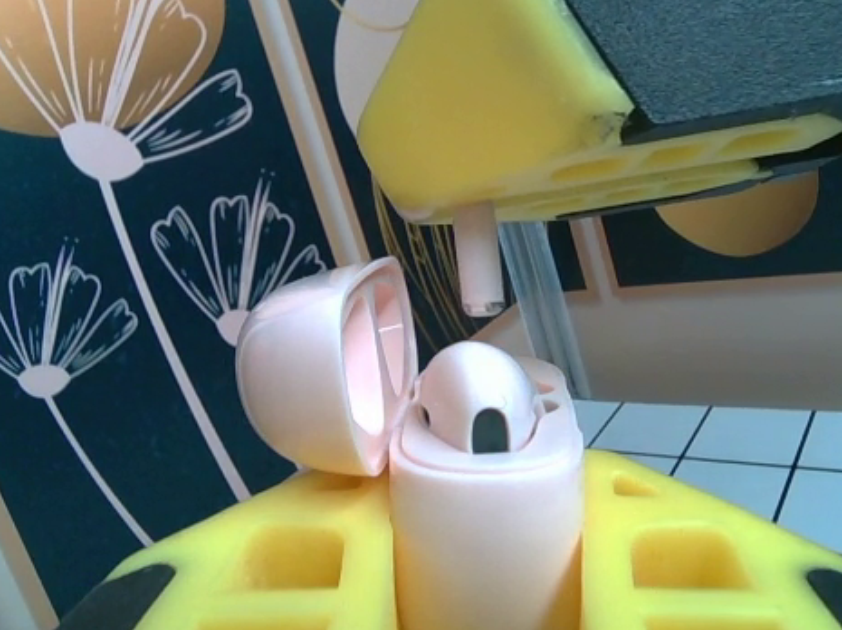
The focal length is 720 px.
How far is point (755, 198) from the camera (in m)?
0.723
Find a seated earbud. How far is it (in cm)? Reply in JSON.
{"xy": [477, 397], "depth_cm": 7.0}
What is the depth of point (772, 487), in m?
0.584
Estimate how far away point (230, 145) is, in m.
0.590
